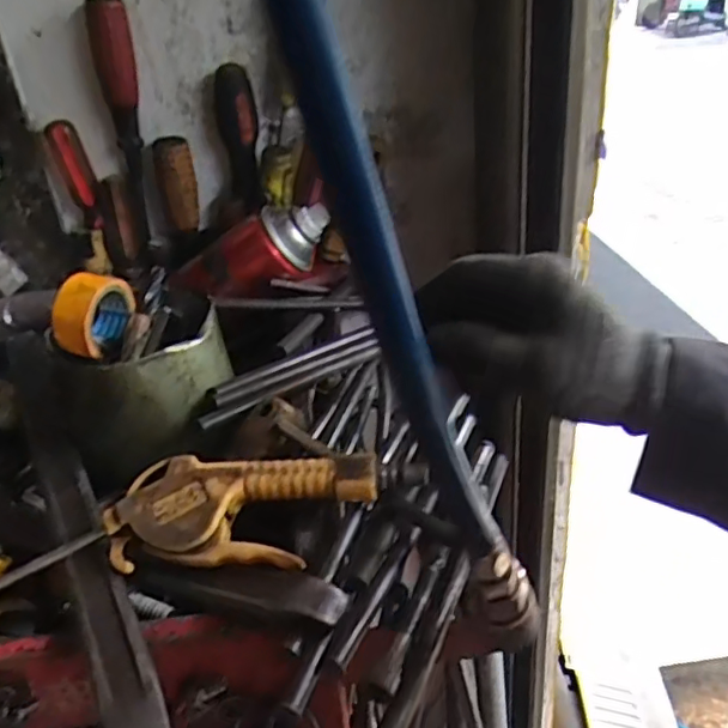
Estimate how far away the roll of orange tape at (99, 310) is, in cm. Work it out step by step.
Edge pixels: (93, 272), (93, 360)
Physical size ~ 5.5 cm
Size in the image = 360 - 272 = 88 px
Focal length ~ 670 px
Distance from the camera = focal length * physical size / size in the image = 670 * 5.5 / 88 = 41.9 cm
